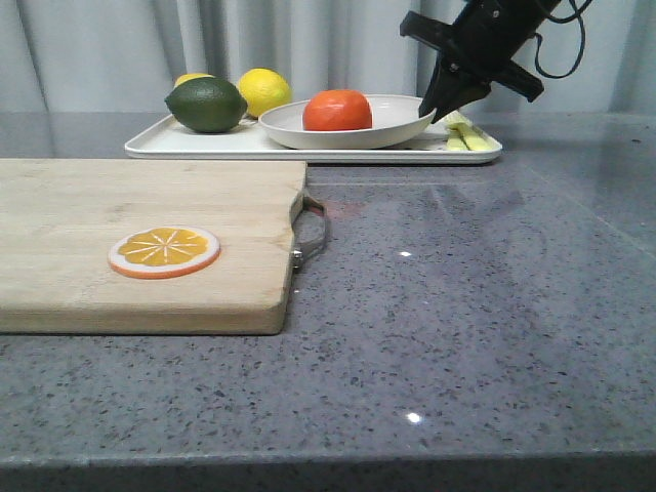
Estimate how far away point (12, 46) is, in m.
0.699
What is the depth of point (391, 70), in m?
0.733
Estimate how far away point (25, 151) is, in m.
0.756
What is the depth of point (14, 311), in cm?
22.7
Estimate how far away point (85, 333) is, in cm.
23.1
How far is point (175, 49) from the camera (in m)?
0.786
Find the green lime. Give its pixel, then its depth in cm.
(197, 106), 57.2 cm
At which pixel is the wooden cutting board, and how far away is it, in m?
(134, 269), 0.248 m
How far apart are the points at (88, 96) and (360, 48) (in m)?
0.413
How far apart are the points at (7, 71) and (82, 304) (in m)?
0.654
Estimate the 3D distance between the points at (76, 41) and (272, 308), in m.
0.688
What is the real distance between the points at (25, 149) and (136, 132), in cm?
16.7
